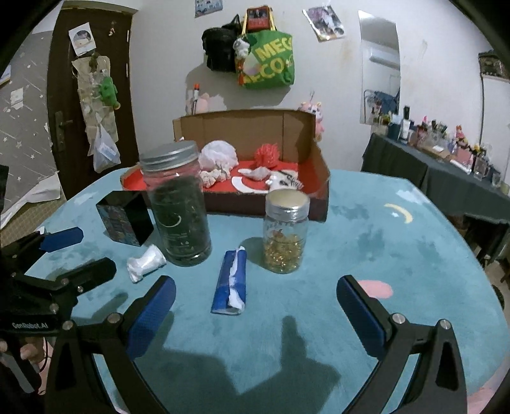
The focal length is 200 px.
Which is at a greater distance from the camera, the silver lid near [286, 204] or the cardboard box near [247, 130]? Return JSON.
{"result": "cardboard box"}
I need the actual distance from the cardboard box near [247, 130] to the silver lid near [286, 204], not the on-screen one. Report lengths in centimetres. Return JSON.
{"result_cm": 36.7}
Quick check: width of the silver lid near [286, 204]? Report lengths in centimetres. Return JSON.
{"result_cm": 3.8}
